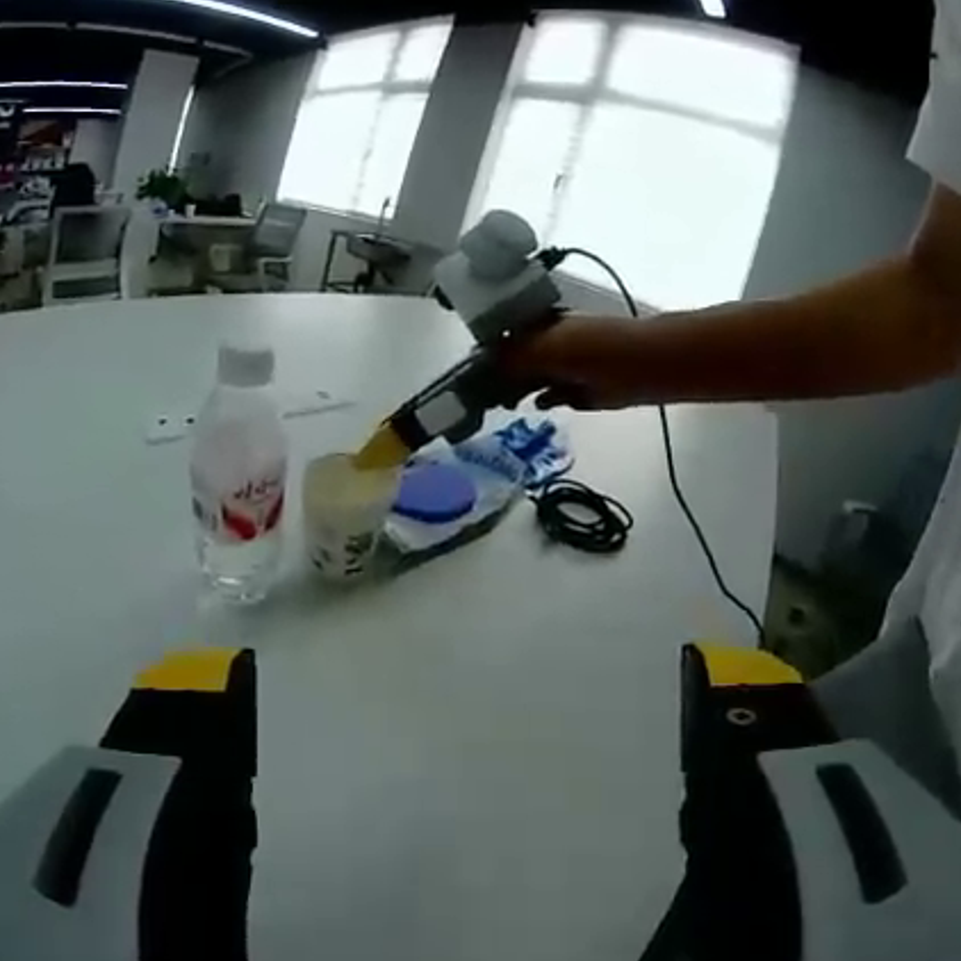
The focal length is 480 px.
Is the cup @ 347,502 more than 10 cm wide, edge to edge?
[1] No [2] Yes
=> [1] No
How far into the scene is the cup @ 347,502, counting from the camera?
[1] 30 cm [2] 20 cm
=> [1] 30 cm
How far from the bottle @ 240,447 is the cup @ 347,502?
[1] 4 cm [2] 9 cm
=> [2] 9 cm
